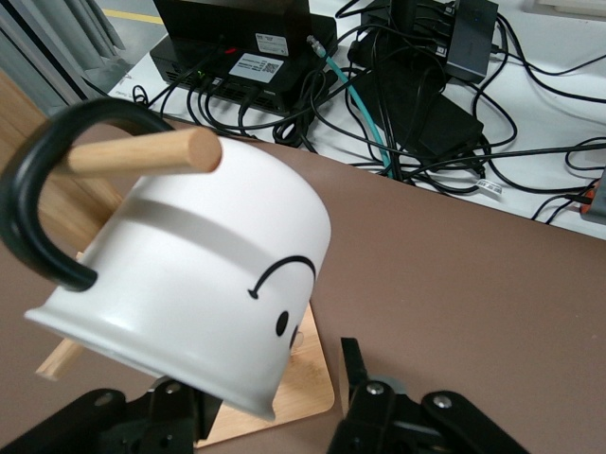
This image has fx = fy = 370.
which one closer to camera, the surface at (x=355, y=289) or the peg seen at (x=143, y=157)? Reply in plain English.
The peg seen at (x=143, y=157), it seems.

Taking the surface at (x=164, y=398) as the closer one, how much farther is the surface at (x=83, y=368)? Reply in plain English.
About 28.5 cm further away.

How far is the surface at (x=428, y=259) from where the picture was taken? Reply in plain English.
Estimated at 41.0 cm.

